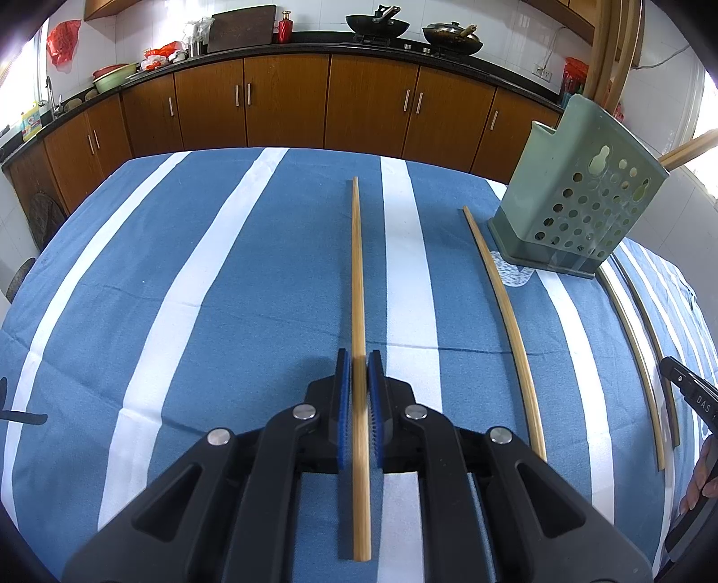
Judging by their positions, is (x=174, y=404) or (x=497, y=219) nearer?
(x=174, y=404)

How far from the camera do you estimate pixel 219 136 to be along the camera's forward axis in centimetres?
106.6

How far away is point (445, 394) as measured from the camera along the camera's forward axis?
0.124 metres

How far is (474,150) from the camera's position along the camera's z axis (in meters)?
1.166

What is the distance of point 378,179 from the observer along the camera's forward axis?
0.246m

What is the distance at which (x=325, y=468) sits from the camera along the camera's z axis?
0.062 meters

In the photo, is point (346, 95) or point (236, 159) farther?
point (346, 95)

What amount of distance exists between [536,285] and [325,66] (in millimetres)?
1193

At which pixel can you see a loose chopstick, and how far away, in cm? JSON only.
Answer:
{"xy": [502, 305], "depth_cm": 16.3}

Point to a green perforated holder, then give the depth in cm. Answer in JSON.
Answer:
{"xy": [579, 202], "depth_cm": 14.4}

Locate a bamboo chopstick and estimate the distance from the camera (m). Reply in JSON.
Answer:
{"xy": [357, 268], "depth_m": 0.165}

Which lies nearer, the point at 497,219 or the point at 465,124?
the point at 497,219

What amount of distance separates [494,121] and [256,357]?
56.28 inches

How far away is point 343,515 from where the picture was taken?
0.277 ft

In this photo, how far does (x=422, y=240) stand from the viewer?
7.72 inches

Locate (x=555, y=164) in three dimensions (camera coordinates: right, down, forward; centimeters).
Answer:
(12.8, -8.4, 13.1)

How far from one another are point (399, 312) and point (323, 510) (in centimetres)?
10.9

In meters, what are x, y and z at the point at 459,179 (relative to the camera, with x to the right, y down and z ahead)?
(0.113, -0.127, 0.276)

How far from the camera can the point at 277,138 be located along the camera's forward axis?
3.673 feet

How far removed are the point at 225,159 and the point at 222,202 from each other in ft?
0.305
